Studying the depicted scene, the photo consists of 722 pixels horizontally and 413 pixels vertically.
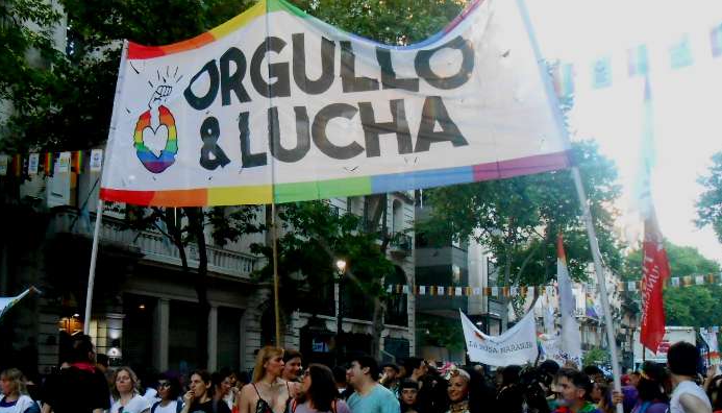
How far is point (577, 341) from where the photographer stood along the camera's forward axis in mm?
16999

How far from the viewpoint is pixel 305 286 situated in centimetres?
3159

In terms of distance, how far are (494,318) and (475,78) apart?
48908 millimetres

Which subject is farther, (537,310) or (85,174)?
(537,310)

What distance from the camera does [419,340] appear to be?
49.9m

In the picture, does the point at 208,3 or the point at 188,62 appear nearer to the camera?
the point at 188,62

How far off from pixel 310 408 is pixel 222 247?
2421 cm

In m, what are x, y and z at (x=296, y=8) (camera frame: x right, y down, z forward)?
(-0.69, -2.11, 9.81)

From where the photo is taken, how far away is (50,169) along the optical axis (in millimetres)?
17544

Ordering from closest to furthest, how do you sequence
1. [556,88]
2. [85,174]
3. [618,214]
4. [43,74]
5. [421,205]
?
[556,88]
[43,74]
[85,174]
[618,214]
[421,205]

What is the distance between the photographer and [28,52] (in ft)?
74.8

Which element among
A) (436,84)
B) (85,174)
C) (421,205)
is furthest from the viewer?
(421,205)

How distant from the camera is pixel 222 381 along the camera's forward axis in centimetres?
1228

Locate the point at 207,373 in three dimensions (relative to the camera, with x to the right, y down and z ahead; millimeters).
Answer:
(-1582, 1727, 9489)

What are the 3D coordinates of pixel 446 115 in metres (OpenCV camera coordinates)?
(0.83, -0.88, 8.91)

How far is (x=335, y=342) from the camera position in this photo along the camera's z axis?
29.1 metres

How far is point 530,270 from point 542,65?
127 ft

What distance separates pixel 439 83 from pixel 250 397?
11.5 ft

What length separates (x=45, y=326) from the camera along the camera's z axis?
2418 centimetres

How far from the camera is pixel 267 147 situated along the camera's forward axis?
9555mm

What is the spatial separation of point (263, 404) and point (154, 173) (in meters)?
3.34

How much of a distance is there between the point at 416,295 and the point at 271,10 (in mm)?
40096

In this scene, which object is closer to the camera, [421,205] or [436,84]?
[436,84]
